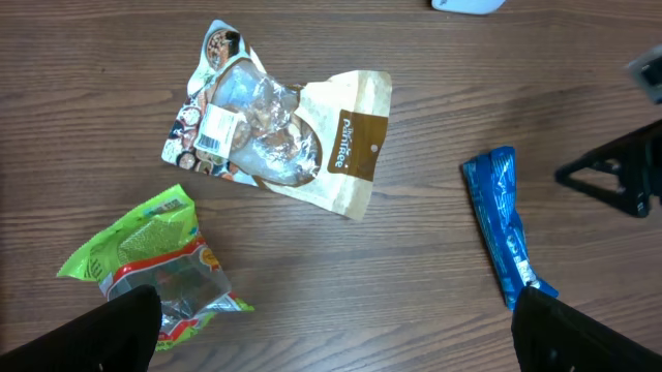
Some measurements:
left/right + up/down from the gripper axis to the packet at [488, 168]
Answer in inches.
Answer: right 7.0 inches, down 3.1 inches
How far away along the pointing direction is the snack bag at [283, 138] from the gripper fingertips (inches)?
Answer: 10.6 inches
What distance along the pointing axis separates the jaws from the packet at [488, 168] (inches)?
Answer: 11.2 inches
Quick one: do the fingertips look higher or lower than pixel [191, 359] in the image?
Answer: higher
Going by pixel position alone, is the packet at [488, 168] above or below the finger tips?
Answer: above
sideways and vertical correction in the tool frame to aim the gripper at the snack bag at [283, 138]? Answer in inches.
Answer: left 2.0 inches, down 1.5 inches
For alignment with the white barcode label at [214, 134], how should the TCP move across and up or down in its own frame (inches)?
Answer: left 4.7 inches, down 1.2 inches
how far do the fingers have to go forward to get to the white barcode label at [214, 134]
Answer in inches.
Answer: 10.2 inches
